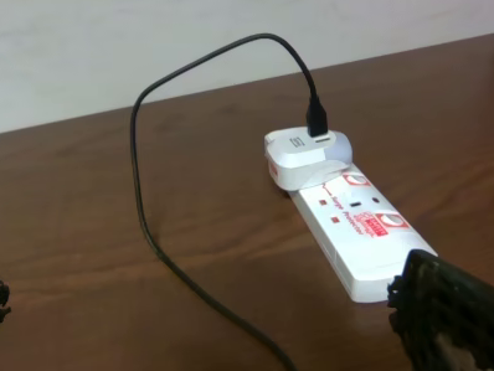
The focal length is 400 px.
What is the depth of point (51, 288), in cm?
32.7
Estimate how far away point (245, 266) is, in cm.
31.3
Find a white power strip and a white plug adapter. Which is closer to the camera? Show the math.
White power strip: pixel (368, 238), depth ≈ 28.4 cm
White plug adapter: pixel (307, 160), depth ≈ 33.3 cm
Comparison: 28.4 < 33.3
Closer: white power strip
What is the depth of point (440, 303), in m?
0.075
